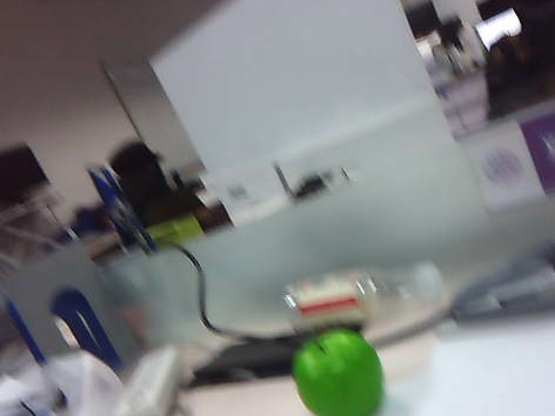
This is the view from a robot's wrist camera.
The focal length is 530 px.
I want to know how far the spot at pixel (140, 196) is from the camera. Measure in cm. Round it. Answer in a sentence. The spot at pixel (140, 196) appears at a camera distance of 247 cm.
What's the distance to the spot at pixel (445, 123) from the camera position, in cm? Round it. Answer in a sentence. The spot at pixel (445, 123) appears at a camera distance of 70 cm.
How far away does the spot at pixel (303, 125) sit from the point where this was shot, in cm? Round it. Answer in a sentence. The camera is separated from the spot at pixel (303, 125) by 85 cm.
